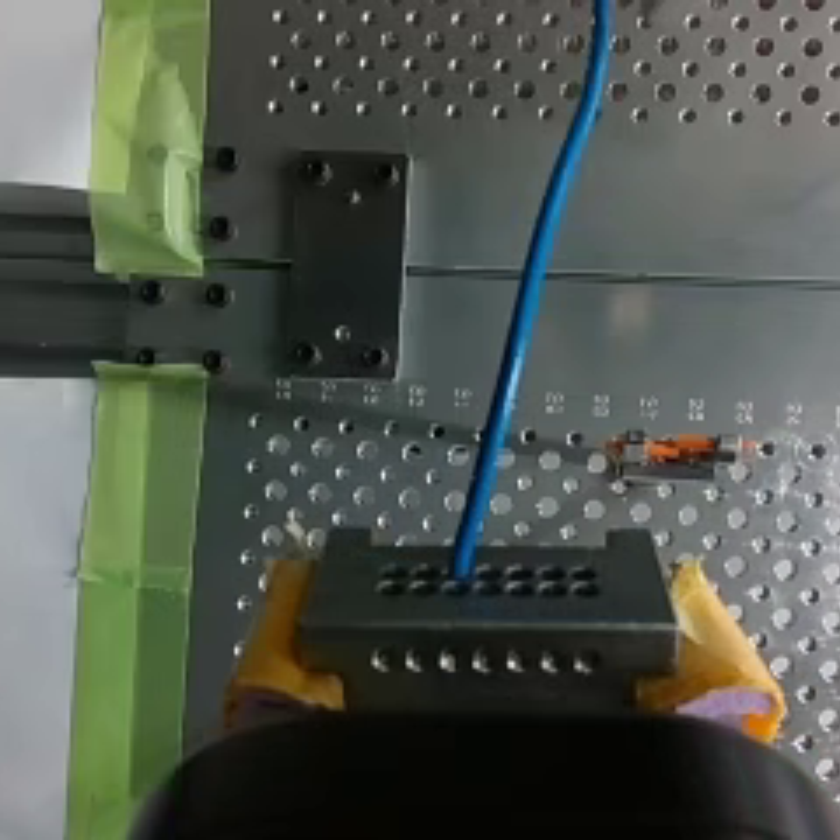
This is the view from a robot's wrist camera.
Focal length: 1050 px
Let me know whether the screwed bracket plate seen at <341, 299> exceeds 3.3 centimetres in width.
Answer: Yes
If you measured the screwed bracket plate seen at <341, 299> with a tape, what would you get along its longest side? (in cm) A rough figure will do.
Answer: Maybe 10 centimetres.
